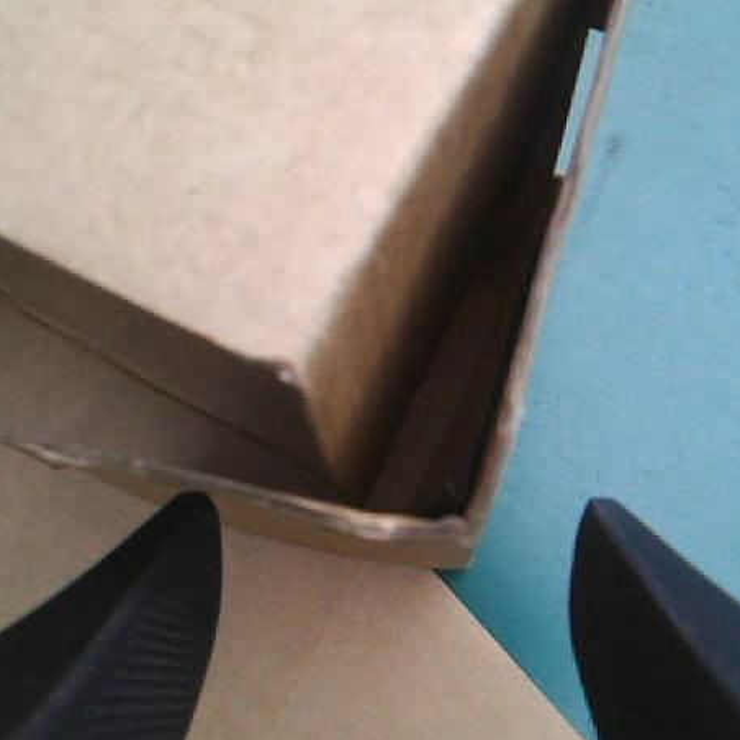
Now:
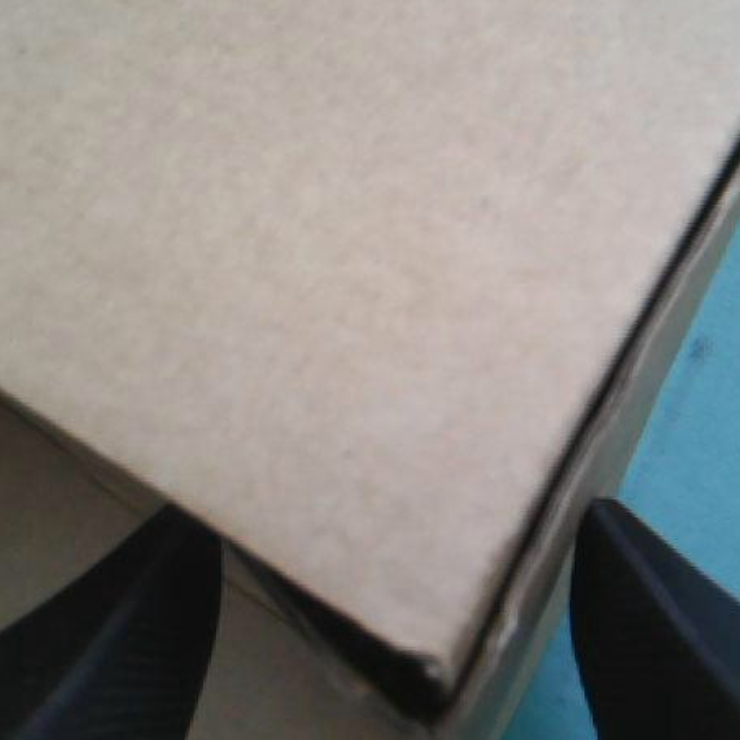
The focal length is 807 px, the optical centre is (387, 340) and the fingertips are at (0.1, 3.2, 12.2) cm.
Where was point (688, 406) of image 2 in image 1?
[604, 202]
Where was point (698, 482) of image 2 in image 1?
[611, 273]
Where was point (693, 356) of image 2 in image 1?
[609, 152]
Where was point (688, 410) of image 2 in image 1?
[604, 205]
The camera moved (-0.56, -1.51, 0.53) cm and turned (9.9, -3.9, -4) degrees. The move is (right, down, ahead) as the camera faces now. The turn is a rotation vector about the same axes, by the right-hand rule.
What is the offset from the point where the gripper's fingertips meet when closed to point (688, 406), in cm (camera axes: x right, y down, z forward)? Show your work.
Match in image 1: (604, 202)
Lens distortion: small
Corrected for the turn = (604, 202) rotated by (-9.9, 3.9, 4) degrees = (665, 359)
Parallax in y = 359 - 406 = -47 px
Pixels from centre = 359 - 340 = 19 px
Depth = (focal length × move down - pixels from centre × move ahead) / parallax = (807 × (-1.51) - 19 × 0.53) / (-47) = (-1218.57 - 10.07) / (-47) = -1228.64 / (-47) = 26.1 cm
Right of the camera = (x - centre x) × depth / focal length = (688 - 387) × 26.1 / 807 = 9.7 cm
Down from the camera = (y - centre y) × depth / focal length = (406 - 340) × 26.1 / 807 = 2.1 cm
From the fingertips = (right, down, depth) - fingertips = (9.7, 2.1, 26.1) - (0.1, 3.2, 12.2) = (9.6, -1.1, 13.9) cm
Would closing now pinch that exact spot? no
